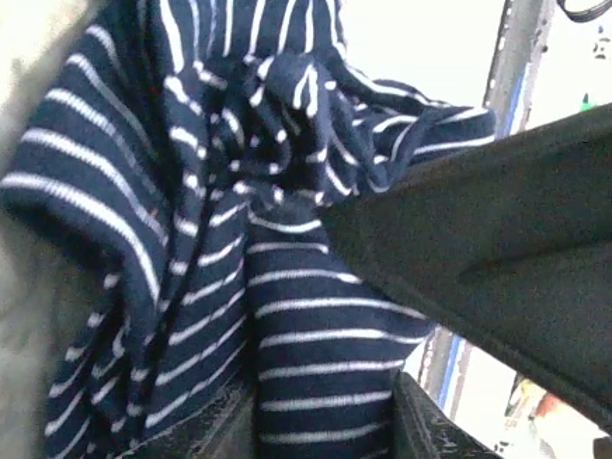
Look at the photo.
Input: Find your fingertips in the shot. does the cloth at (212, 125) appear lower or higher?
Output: higher
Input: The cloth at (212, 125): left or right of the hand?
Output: left
